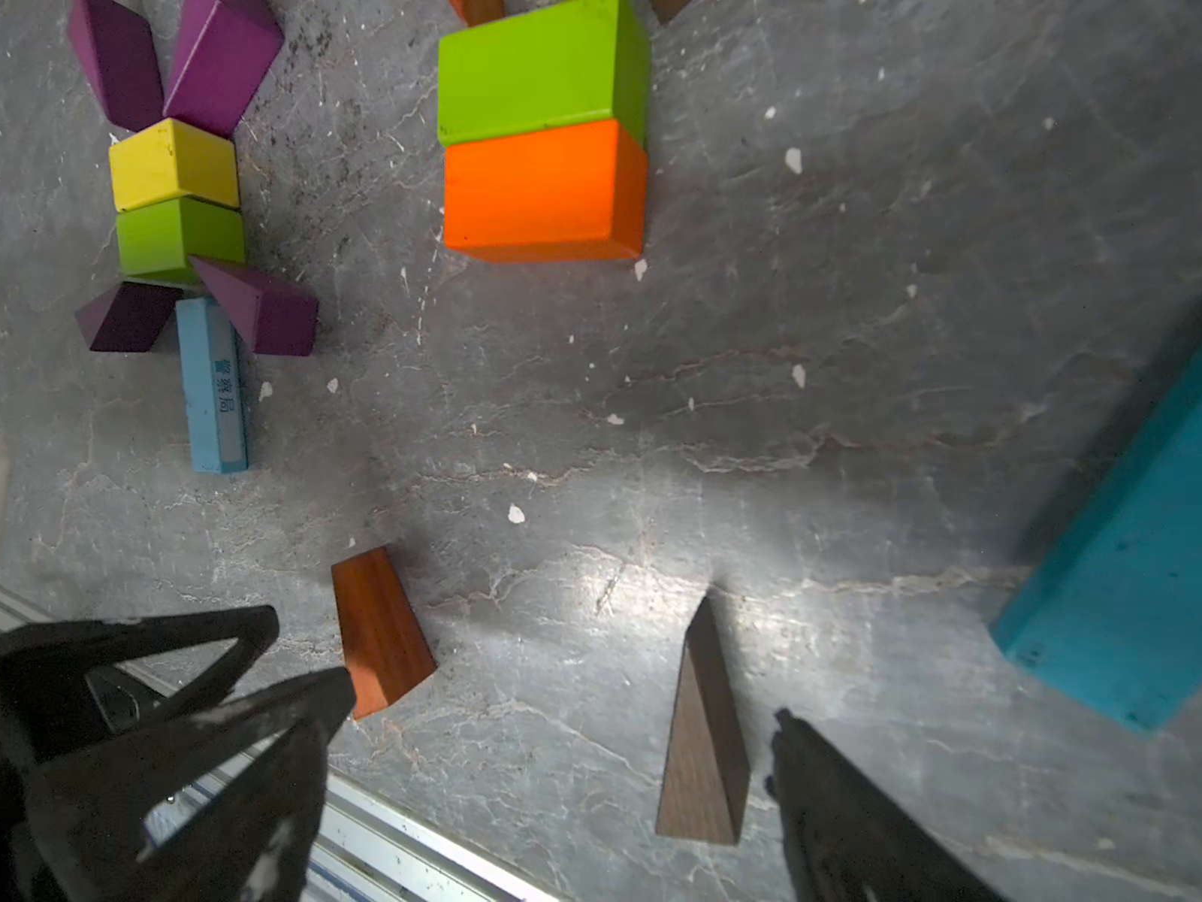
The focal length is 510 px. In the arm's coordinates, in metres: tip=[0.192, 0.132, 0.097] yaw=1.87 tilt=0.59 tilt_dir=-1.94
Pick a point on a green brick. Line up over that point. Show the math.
Green brick: at (542, 69)
Going straight down, the gripper lands at: (682, 583)
Offset right in the picture: about -0.037 m
Offset up in the picture: about 0.146 m
Picture right, in the arm's axes = (cos(yaw), sin(yaw)) = (cos(1.87), sin(1.87)) = (-0.295, 0.956)
Picture up, in the arm's axes = (-sin(yaw), cos(yaw)) = (-0.956, -0.295)
Move = offset right * picture right + offset up * picture up = -0.037 * (-0.295, 0.956) + 0.146 * (-0.956, -0.295) = (-0.129, -0.078) m
New position = tip + move = (0.192, 0.132) + (-0.129, -0.078) = (0.063, 0.054) m
Length of the move = sqrt((-0.129)^2 + (-0.078)^2) = 0.151 m
Lined up already (within 0.02 m)? 0.151 >= 0.02, so no
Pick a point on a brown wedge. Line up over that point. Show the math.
Brown wedge: at (702, 750)
Going straight down, the gripper lands at: (682, 583)
Offset right in the picture: about 0.014 m
Offset up in the picture: about -0.035 m
Picture right, in the arm's axes = (cos(yaw), sin(yaw)) = (cos(1.87), sin(1.87)) = (-0.295, 0.956)
Picture up, in the arm's axes = (-sin(yaw), cos(yaw)) = (-0.956, -0.295)
Move = offset right * picture right + offset up * picture up = 0.014 * (-0.295, 0.956) + (-0.035) * (-0.956, -0.295) = (0.029, 0.024) m
New position = tip + move = (0.192, 0.132) + (0.029, 0.024) = (0.221, 0.156) m
Length of the move = sqrt(0.029^2 + 0.024^2) = 0.038 m
Lined up already (within 0.02 m)? 0.038 >= 0.02, so no
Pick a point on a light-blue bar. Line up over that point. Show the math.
Light-blue bar: at (215, 383)
Going straight down, the gripper lands at: (682, 583)
Offset right in the picture: about -0.244 m
Offset up in the picture: about 0.063 m
Picture right, in the arm's axes = (cos(yaw), sin(yaw)) = (cos(1.87), sin(1.87)) = (-0.295, 0.956)
Picture up, in the arm's axes = (-sin(yaw), cos(yaw)) = (-0.956, -0.295)
Move = offset right * picture right + offset up * picture up = -0.244 * (-0.295, 0.956) + 0.063 * (-0.956, -0.295) = (0.012, -0.252) m
New position = tip + move = (0.192, 0.132) + (0.012, -0.252) = (0.204, -0.120) m
Length of the move = sqrt(0.012^2 + (-0.252)^2) = 0.252 m
Lined up already (within 0.02 m)? 0.252 >= 0.02, so no
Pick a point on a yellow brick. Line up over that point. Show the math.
Yellow brick: at (173, 161)
Going straight down, the gripper lands at: (682, 583)
Offset right in the picture: about -0.229 m
Offset up in the picture: about 0.156 m
Picture right, in the arm's axes = (cos(yaw), sin(yaw)) = (cos(1.87), sin(1.87)) = (-0.295, 0.956)
Picture up, in the arm's axes = (-sin(yaw), cos(yaw)) = (-0.956, -0.295)
Move = offset right * picture right + offset up * picture up = -0.229 * (-0.295, 0.956) + 0.156 * (-0.956, -0.295) = (-0.082, -0.265) m
New position = tip + move = (0.192, 0.132) + (-0.082, -0.265) = (0.110, -0.133) m
Length of the move = sqrt((-0.082)^2 + (-0.265)^2) = 0.277 m
Lined up already (within 0.02 m)? 0.277 >= 0.02, so no
